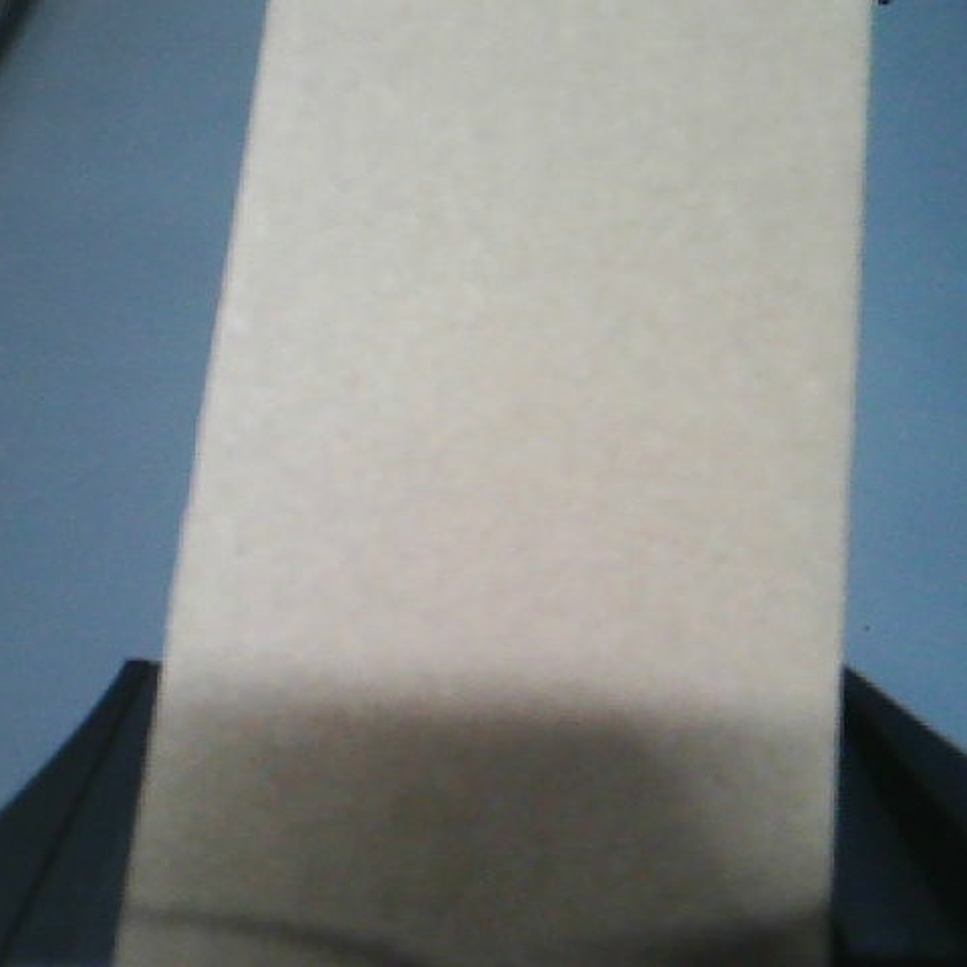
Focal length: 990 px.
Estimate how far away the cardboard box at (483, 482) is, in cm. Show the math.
True size ≈ 5.5 cm
Edges: (197, 469), (847, 500)
Apparent size = √((847 − 197)² + (500 − 469)²) = 651 px
Depth = focal length × true size ÷ apparent size = 990 × 5.5 ÷ 651 = 8.4 cm
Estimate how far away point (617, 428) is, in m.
0.08
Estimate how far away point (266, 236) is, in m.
0.09
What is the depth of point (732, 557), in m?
0.08
